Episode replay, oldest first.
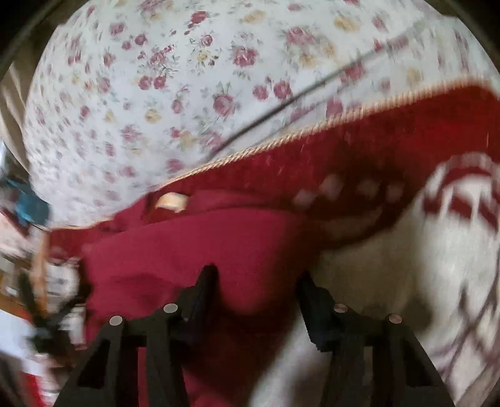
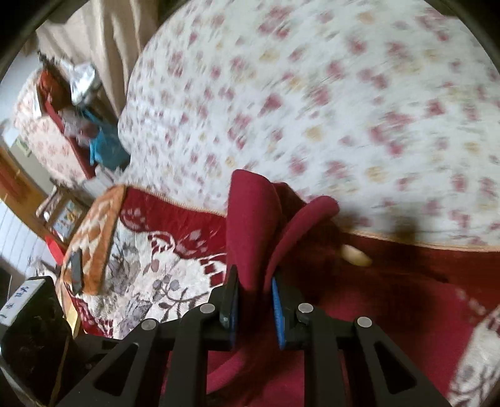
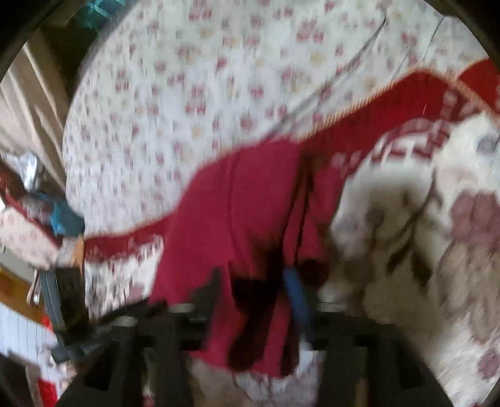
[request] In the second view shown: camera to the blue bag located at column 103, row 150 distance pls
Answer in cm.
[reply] 69.6 cm
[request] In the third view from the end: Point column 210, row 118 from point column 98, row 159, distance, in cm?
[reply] 24.6 cm
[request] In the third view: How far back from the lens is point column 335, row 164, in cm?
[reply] 22.9 cm
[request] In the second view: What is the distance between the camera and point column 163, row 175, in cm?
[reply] 51.8 cm
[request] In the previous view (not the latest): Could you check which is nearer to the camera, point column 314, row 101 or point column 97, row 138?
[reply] point column 314, row 101
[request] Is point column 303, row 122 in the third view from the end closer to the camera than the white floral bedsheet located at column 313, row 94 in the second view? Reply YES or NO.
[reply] YES
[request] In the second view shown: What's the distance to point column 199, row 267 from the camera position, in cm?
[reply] 35.7 cm
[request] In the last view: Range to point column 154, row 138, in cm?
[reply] 36.7 cm
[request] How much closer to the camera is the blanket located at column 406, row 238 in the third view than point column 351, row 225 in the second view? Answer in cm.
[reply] 15.6 cm
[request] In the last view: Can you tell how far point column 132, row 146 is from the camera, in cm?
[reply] 39.2 cm
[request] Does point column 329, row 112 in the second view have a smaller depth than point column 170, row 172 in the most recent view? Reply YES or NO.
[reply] YES
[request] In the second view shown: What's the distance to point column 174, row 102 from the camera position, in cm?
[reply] 38.2 cm
